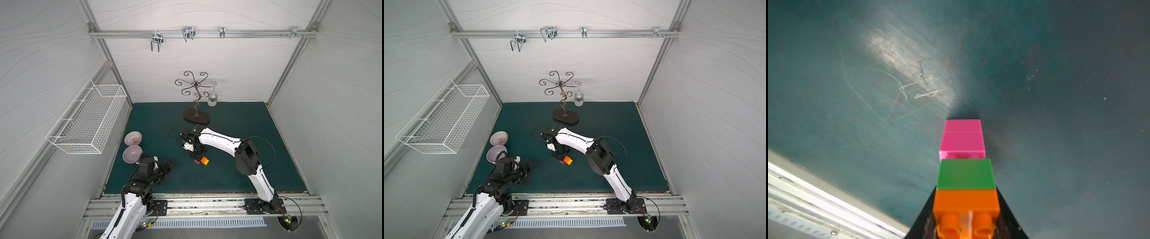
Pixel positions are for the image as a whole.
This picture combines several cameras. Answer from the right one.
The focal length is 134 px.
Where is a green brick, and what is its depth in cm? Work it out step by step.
Location: (964, 174)
Edge pixels: (938, 174), (993, 173)
Span in pixels = √((993 − 938)² + (174 − 173)²) = 55 px
Physical span ≈ 3.3 cm
Depth = focal length × physical span / span in pixels = 134 × 3.3 / 55 = 8.0 cm
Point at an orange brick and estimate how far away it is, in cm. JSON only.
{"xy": [966, 204], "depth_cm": 6.8}
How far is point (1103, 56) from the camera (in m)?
0.10
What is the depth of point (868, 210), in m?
0.20
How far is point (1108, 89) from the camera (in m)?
0.11
